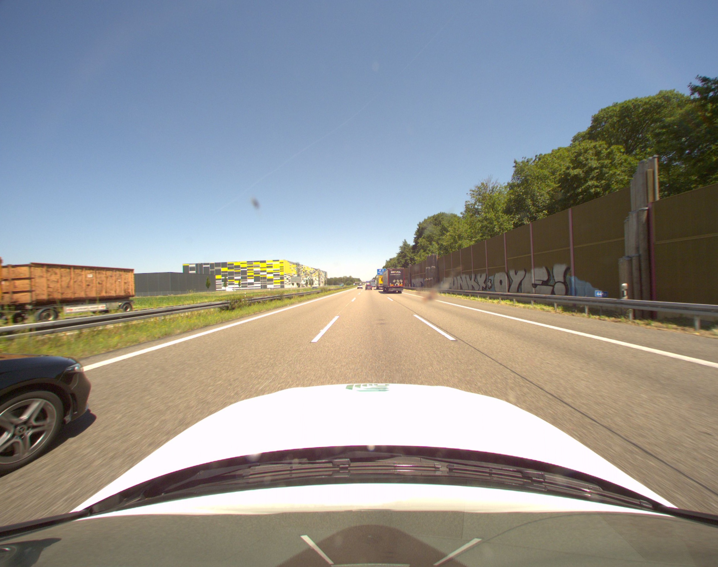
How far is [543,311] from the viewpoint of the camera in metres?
13.5

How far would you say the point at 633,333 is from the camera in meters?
7.50

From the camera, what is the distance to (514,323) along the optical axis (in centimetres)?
975

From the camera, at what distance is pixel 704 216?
29.5 ft

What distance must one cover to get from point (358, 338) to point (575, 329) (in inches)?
265

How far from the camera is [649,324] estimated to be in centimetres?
895

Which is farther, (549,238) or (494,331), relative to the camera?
(549,238)

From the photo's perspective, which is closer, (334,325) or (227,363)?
(227,363)

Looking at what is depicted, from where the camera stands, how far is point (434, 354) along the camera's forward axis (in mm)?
5750

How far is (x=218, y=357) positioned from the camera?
5899mm

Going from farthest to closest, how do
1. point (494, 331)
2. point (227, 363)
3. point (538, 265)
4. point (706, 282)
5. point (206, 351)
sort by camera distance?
point (538, 265) → point (706, 282) → point (494, 331) → point (206, 351) → point (227, 363)

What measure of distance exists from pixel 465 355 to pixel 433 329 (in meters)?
3.20

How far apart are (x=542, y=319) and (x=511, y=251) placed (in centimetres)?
1508

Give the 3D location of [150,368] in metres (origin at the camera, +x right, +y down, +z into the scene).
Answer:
(-4.12, 1.65, 5.19)

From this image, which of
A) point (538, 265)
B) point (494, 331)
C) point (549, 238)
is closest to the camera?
point (494, 331)

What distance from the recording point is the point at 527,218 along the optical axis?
3097 cm

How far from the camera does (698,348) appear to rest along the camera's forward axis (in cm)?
577

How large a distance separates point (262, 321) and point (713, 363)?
41.5ft

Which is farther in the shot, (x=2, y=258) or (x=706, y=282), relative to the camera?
(x=2, y=258)

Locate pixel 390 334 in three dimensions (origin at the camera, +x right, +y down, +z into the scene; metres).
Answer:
(0.78, 1.56, 8.03)

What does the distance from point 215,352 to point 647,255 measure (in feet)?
53.6

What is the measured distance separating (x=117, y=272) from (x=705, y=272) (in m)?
33.9

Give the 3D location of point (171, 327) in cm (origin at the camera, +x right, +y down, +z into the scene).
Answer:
(-669, 158, 934)
